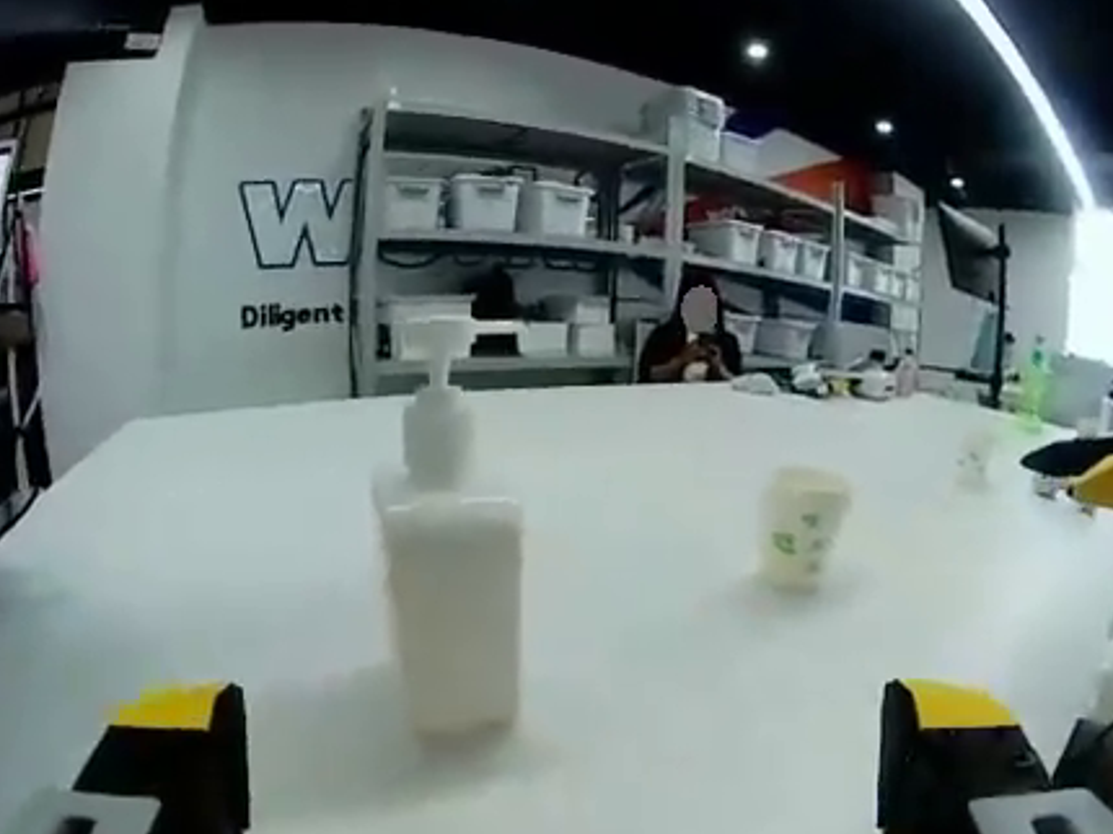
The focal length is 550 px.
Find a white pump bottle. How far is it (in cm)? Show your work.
Location: (454, 540)
Edge pixels: (380, 529), (522, 523)
Apparent span = √((522 − 380)² + (529 − 523)²) = 142 px
True span ≈ 5.7 cm
Distance = focal length × true span ÷ apparent span = 550 × 5.7 ÷ 142 = 22.1 cm
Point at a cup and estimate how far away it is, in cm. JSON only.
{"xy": [808, 501], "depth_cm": 36.3}
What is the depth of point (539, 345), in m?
3.057
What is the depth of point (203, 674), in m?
0.257
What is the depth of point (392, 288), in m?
2.887
